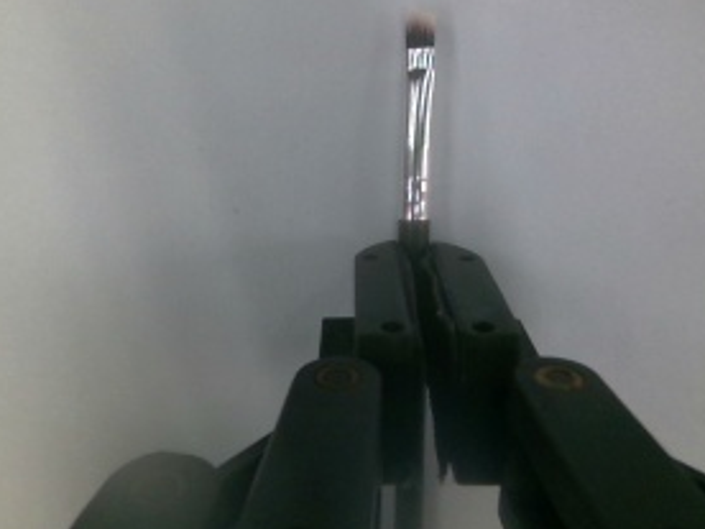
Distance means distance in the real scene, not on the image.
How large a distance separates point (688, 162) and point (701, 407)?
1.94 inches

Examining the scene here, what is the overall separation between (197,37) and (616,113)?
0.079 metres

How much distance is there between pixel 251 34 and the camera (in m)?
0.103

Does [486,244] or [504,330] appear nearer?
[504,330]

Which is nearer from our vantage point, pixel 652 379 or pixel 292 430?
pixel 292 430

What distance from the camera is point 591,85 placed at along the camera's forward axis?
99mm

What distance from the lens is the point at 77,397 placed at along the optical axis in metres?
0.122

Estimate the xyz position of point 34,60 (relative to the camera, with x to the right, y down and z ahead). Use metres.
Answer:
(-0.061, -0.040, 0.107)

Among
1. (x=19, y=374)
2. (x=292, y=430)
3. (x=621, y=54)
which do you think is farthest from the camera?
(x=19, y=374)

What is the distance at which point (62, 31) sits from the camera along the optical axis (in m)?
0.105

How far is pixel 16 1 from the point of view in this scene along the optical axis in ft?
0.345

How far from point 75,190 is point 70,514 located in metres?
0.075

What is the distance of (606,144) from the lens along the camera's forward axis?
0.101m

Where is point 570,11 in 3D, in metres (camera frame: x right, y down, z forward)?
(0.039, -0.045, 0.097)

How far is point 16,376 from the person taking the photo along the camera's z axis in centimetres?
12.2

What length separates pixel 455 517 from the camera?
11.1cm

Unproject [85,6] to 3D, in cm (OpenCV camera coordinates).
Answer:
(-5.0, -4.9, 10.4)

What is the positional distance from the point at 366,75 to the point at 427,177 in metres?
0.022

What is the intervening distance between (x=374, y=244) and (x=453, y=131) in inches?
1.02

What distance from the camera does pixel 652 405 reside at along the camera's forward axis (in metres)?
0.111

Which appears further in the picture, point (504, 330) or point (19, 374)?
point (19, 374)

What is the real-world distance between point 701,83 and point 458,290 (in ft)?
0.207

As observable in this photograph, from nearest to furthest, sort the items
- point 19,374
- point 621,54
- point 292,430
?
point 292,430, point 621,54, point 19,374
